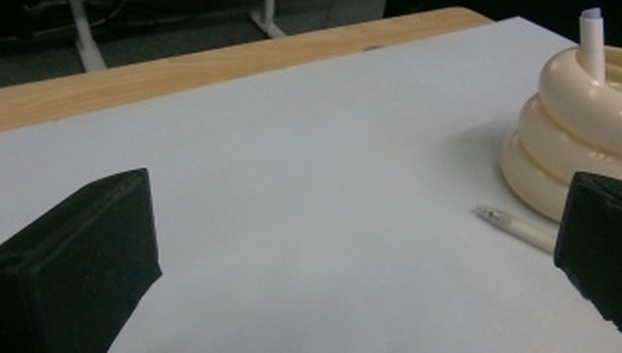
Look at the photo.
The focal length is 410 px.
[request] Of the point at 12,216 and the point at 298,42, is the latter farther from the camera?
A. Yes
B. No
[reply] A
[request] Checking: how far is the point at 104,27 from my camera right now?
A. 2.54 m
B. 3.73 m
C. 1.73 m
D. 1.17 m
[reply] C
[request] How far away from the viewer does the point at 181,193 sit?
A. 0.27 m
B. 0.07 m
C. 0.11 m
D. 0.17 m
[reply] A
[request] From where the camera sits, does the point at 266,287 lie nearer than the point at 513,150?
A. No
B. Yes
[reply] B
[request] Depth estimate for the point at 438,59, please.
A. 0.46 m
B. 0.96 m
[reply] A
